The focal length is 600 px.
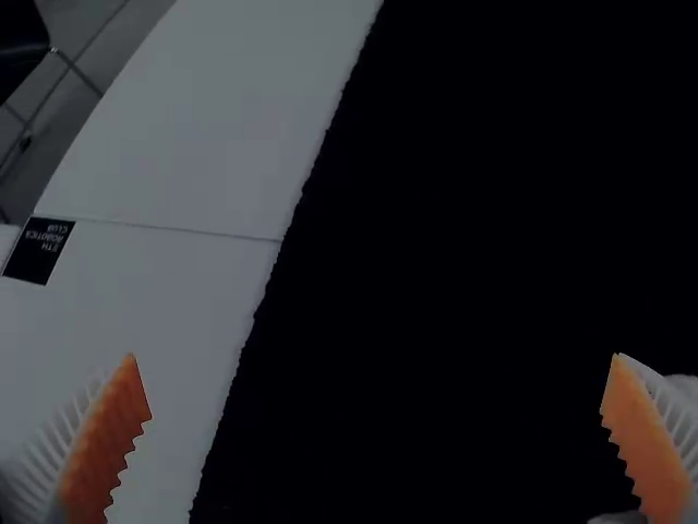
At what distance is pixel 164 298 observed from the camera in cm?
30.0

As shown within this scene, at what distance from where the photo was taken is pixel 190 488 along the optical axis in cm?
24.2

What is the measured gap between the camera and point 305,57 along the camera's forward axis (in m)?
0.40

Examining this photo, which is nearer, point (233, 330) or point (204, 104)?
point (233, 330)

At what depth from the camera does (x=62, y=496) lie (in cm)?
8.0

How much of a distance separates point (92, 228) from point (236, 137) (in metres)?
0.11

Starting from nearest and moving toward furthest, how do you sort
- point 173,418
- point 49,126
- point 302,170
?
point 173,418
point 302,170
point 49,126

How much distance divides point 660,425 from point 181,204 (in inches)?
11.79

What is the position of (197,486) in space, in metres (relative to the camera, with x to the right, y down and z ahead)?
(-0.082, 0.095, 0.242)

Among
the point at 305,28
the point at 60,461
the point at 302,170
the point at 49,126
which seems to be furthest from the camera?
the point at 49,126

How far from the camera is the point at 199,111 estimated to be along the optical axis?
381mm

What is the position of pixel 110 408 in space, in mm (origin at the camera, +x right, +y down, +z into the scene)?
(-53, 27, 104)

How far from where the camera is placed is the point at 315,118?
36.0 centimetres

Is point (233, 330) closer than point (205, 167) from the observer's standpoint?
Yes

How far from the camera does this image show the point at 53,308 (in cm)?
30.6

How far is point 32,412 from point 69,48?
2157 millimetres

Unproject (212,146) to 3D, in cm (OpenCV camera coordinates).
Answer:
(-10.6, -7.9, 35.9)

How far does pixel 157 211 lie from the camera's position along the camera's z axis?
0.34 m

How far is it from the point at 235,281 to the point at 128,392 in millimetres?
190

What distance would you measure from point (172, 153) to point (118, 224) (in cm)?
6.1

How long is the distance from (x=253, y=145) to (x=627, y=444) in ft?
0.98

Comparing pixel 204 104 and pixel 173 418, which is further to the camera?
pixel 204 104

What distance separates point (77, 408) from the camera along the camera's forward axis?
0.327 feet
